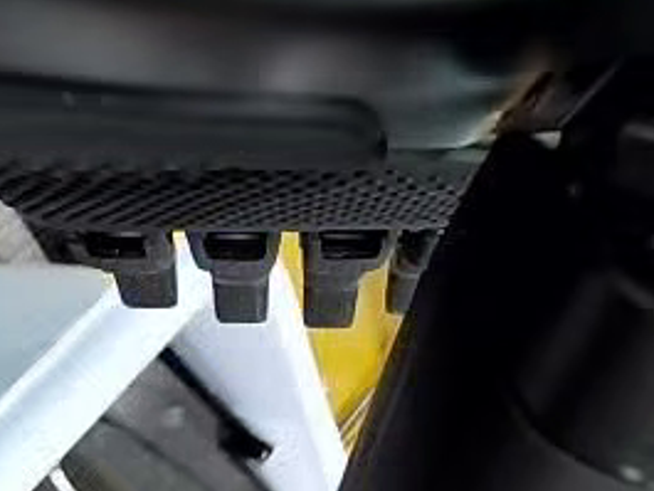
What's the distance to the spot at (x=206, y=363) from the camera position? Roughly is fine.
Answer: About 42 cm.
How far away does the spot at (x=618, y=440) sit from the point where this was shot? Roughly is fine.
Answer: Roughly 5 cm from the viewpoint.
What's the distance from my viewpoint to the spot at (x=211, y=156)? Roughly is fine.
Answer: Estimated at 7 cm.
